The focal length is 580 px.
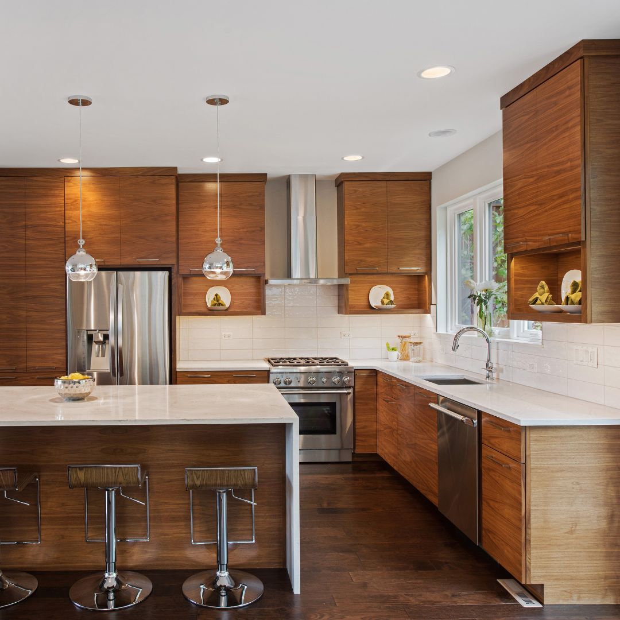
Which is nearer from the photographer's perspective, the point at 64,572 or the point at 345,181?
the point at 64,572

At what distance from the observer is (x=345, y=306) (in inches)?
218

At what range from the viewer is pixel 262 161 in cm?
484

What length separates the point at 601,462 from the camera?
8.60 ft

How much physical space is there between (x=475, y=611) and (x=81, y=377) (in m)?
2.31

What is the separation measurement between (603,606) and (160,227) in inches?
163

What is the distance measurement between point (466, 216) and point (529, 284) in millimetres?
1712

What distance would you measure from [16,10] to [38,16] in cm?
8

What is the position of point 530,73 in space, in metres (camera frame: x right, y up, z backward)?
(1.13, 1.22, -2.99)

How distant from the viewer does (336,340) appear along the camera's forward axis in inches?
226

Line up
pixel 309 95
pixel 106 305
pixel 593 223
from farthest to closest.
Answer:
1. pixel 106 305
2. pixel 309 95
3. pixel 593 223

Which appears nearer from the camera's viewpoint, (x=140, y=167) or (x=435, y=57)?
(x=435, y=57)

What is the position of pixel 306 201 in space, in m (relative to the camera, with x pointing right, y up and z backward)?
(-0.03, 1.01, -5.40)

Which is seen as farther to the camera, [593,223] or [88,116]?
[88,116]

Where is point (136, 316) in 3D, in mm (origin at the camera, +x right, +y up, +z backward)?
(-1480, -56, -4965)

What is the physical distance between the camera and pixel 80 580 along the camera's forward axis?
2.93 metres

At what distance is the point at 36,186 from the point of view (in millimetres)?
5004

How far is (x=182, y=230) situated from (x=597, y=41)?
362cm

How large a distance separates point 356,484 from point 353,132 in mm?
2640

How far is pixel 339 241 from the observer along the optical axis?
18.3 ft

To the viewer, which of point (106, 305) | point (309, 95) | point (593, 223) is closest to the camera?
point (593, 223)

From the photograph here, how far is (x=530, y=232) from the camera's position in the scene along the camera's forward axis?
310cm

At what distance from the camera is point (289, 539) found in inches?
116
